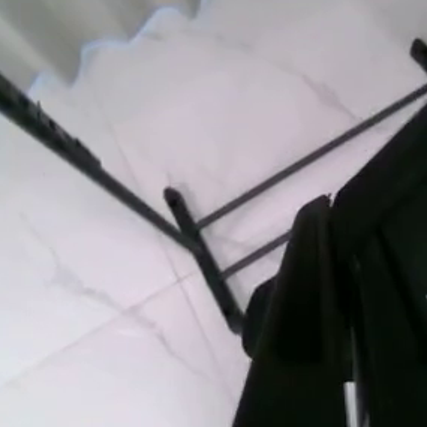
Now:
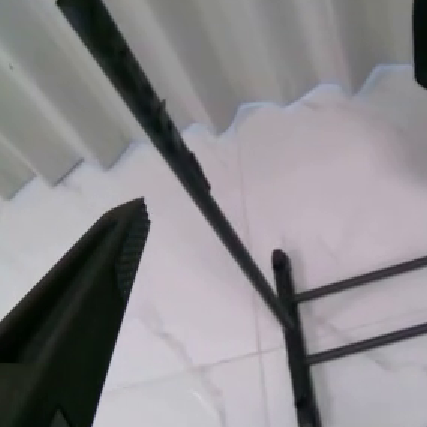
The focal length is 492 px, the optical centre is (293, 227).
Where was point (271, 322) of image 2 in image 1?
[181, 252]
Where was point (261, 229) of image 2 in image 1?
[145, 172]
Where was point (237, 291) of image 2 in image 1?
[141, 233]
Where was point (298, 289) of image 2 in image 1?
[196, 218]
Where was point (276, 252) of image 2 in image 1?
[166, 191]
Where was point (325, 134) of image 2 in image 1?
[178, 62]
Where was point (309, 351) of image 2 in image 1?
[221, 268]
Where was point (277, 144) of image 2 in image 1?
[134, 82]
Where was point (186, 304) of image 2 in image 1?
[97, 258]
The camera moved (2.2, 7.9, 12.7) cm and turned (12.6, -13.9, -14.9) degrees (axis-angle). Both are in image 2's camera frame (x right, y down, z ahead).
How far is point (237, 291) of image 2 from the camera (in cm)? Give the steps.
In image 1: (141, 233)
Lens distortion: small
Corrected for the turn = (141, 233) rotated by (-12.6, 13.9, 14.9) degrees = (252, 316)
Parallax in y = 316 − 291 = 25 px
Pixels from centre = 316 − 227 = 89 px
Depth = (focal length × move down − pixels from centre × move ahead) ÷ parallax = (492 × 7.9 − 89 × 12.7) ÷ 25 = (3886.8 − 1130.3) ÷ 25 = 2756.5 ÷ 25 = 110.3 cm
